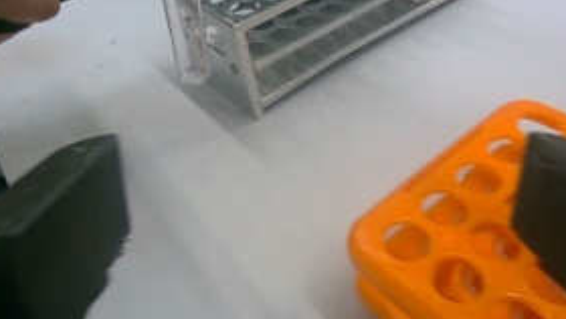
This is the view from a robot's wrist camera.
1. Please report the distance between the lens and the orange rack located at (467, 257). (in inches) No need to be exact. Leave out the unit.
6
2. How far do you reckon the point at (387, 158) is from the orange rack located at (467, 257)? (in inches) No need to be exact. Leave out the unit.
5
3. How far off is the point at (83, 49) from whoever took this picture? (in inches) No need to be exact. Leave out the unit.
17
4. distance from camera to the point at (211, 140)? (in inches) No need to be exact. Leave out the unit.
12
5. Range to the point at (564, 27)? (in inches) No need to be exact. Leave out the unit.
13
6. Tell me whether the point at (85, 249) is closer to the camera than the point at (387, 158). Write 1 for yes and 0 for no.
1
